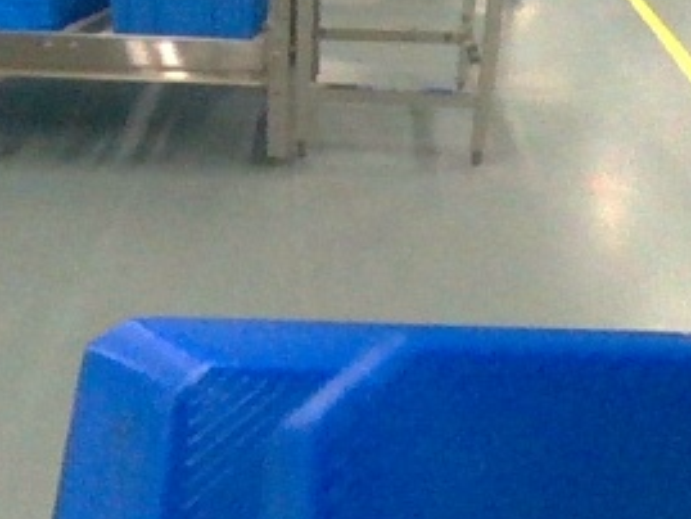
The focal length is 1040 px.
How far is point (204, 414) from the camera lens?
0.07 metres

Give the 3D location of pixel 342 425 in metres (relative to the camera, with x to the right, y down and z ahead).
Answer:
(0.000, 0.010, 0.060)

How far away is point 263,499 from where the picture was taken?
0.06 metres

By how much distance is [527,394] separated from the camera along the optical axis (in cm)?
6.3

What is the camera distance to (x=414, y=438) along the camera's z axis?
0.06 m

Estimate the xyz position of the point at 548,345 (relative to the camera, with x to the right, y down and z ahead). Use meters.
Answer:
(0.013, 0.005, 0.065)

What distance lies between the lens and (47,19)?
250.1cm

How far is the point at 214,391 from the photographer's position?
69 mm

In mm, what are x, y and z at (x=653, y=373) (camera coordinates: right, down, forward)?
(19, 7, 64)

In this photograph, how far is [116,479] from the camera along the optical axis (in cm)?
7.2

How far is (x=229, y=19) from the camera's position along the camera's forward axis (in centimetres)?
247.2

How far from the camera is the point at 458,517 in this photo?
61 millimetres
